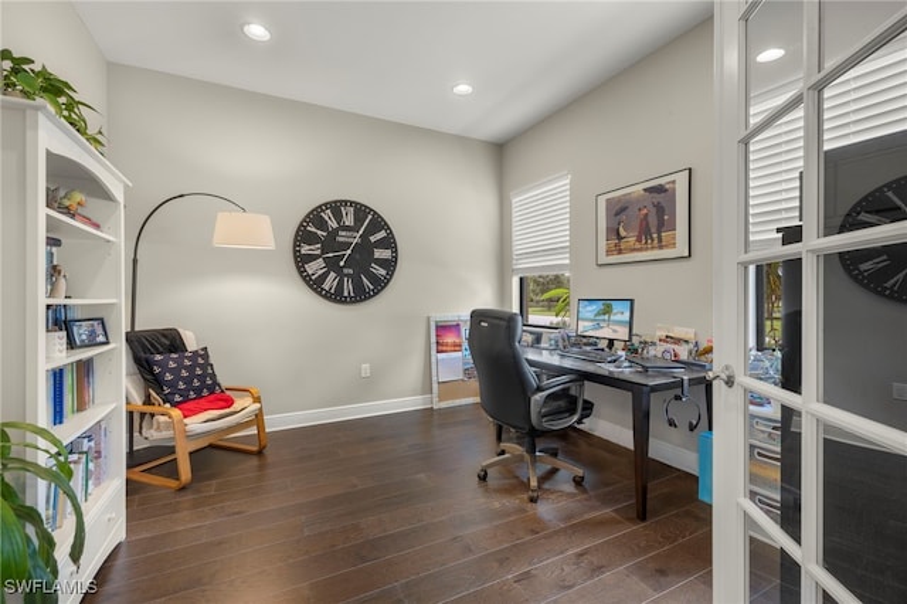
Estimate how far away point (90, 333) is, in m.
1.72
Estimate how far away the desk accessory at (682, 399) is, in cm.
220.1
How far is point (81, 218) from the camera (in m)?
1.66
